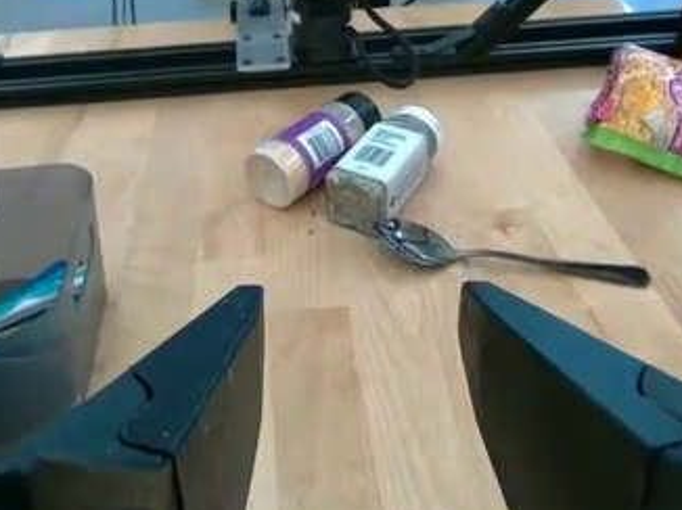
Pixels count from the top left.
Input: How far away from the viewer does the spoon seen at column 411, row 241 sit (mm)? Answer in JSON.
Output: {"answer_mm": 435}
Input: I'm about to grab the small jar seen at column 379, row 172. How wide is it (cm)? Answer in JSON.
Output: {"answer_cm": 5.1}
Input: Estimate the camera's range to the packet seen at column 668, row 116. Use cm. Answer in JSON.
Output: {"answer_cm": 49.4}
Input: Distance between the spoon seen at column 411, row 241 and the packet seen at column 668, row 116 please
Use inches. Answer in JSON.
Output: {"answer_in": 8.9}
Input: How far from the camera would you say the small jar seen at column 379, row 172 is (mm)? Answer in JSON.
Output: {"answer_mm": 447}
